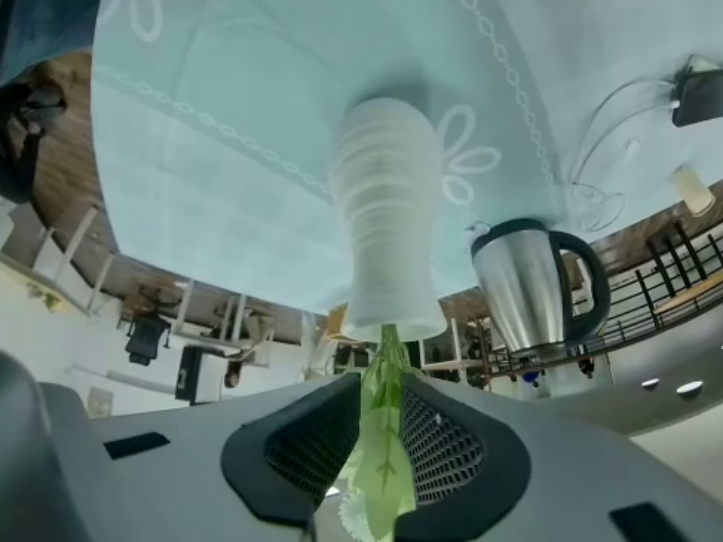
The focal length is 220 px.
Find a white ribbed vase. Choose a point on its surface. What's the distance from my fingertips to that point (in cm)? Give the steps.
Where the fingertips would meet: at (364, 372), depth ≈ 10.7 cm
White ribbed vase: at (389, 217), depth ≈ 13.0 cm
Ahead = object depth - fingertip depth = 13.0 - 10.7 = 2.3 cm
Right of the fingertips ≈ 1.3 cm
Down from the fingertips ≈ -8.2 cm
Distance = √(ahead² + right² + down²) = √(2.3² + 1.3² + (-8.2)²) = 8.6 cm
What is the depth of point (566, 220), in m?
0.32
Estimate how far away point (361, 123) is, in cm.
14.6
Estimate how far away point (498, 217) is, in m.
0.33
